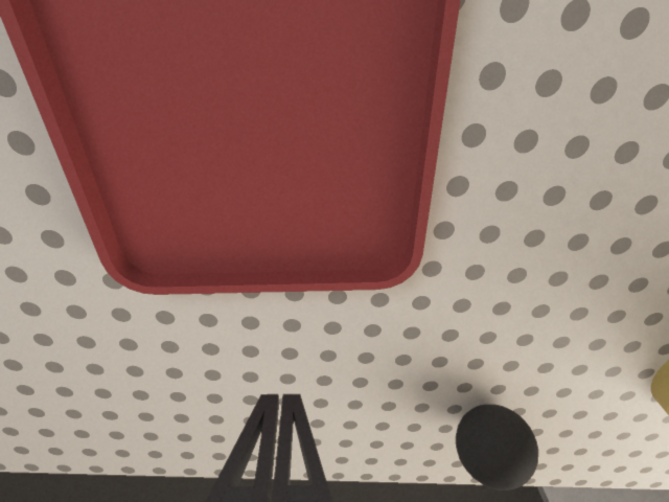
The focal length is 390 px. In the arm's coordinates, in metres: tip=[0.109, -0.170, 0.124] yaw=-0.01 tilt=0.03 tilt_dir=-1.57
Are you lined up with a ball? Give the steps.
Ball: at (497, 447)
Spot straight below the gripper: (299, 206)
Error right in the picture ≈ 0.131 m
Error up in the picture ≈ -0.159 m
Picture right, in the arm's axes = (cos(yaw), sin(yaw)) = (cos(-0.01), sin(-0.01)) = (1.000, -0.010)
Picture up, in the arm's axes = (-sin(yaw), cos(yaw)) = (0.010, 1.000)
Move = error right × picture right + error up × picture up = 0.131 × (1.000, -0.010) + (-0.159) × (0.010, 1.000) = (0.129, -0.160) m
New position = tip + move = (0.109, -0.170) + (0.129, -0.160) = (0.238, -0.330) m
Distance to move = √(0.129² + (-0.160)²) = 0.206 m
Lined up (within 0.02 m)? 0.206 ≥ 0.02, so no
